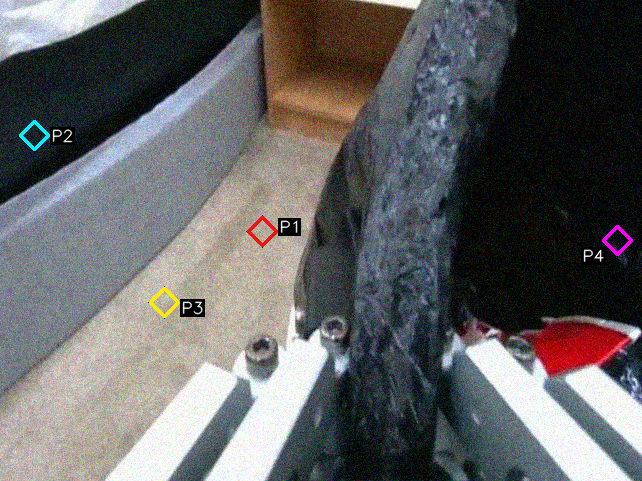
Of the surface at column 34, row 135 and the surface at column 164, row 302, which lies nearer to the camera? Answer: The surface at column 34, row 135.
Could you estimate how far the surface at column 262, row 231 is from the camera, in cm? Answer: 73.9cm.
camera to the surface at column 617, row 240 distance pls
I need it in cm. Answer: 22.0cm.
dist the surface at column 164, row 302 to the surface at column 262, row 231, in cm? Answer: 20.7cm.
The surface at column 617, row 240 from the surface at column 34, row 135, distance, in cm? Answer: 65.8cm.
